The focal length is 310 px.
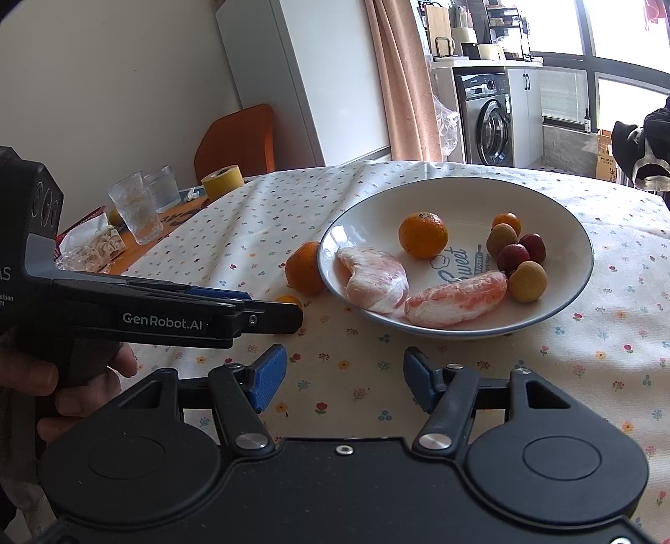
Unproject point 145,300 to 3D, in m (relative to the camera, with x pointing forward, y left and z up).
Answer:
(0.106, 0.079, -0.009)

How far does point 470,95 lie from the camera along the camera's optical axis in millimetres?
1340

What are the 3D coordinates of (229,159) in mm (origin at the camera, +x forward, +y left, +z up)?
(1140, 463, 471)

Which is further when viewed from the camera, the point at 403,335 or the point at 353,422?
the point at 403,335

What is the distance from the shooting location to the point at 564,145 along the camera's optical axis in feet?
6.401

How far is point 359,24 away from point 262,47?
0.370 m

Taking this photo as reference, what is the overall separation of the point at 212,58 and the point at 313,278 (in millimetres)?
1397

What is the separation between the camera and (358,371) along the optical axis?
0.184 metres

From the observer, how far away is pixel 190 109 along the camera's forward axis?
3.632ft

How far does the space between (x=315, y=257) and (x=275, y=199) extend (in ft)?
0.894

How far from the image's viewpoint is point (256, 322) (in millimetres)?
154

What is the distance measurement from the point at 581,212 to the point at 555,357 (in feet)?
0.681

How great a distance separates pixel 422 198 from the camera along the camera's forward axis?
0.957 feet

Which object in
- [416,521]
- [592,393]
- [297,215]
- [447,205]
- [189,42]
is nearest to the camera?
[416,521]

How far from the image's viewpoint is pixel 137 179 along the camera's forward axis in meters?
0.440

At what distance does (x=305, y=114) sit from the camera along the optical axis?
0.941 metres

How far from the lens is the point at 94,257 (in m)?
0.441

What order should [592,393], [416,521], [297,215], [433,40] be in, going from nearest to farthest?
[416,521] → [592,393] → [297,215] → [433,40]

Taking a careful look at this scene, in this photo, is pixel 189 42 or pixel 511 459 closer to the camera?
pixel 511 459

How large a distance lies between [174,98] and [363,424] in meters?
1.433

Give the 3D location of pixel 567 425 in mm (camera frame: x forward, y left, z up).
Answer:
(51, -51, -34)

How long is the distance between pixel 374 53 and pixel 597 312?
46.95 inches

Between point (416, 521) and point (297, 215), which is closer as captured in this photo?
point (416, 521)
